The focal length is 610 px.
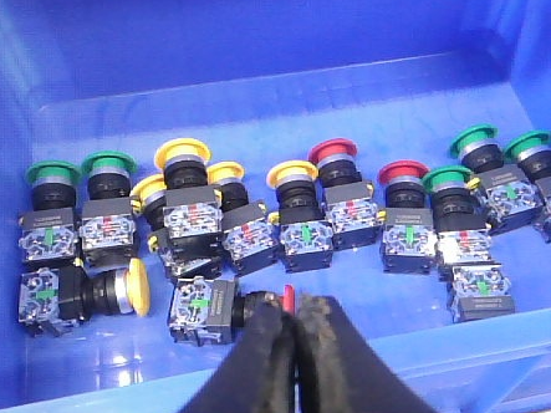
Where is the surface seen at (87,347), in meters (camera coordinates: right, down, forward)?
(-0.119, 0.089, 0.395)

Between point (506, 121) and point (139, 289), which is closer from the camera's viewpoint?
point (139, 289)

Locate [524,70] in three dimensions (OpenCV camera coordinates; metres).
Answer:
(0.203, -0.111, 0.496)

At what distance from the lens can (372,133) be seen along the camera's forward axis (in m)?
0.495

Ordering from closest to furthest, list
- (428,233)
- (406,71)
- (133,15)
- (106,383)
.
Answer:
(106,383)
(428,233)
(133,15)
(406,71)

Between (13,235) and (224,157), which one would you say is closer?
(13,235)

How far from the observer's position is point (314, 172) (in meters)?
0.444

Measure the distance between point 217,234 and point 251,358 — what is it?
0.305 metres

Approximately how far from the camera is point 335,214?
0.423 metres

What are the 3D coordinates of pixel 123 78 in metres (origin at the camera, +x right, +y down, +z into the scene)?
(-0.121, -0.102, 0.496)

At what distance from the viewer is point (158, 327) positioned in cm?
40.2

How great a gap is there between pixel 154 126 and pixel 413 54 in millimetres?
232

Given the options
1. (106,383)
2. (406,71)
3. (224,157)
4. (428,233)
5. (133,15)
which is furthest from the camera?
(406,71)

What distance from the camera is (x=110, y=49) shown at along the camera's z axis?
0.468 m

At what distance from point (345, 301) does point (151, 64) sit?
0.241 metres

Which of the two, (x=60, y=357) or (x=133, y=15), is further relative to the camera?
(x=133, y=15)

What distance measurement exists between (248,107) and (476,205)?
200 mm

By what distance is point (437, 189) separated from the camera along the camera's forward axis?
0.431m

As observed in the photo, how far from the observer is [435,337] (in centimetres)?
23.9

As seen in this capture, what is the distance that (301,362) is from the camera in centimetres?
10.8

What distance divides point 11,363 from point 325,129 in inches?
11.04

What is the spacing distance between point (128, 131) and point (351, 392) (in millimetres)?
442

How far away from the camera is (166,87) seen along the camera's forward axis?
51.3 centimetres
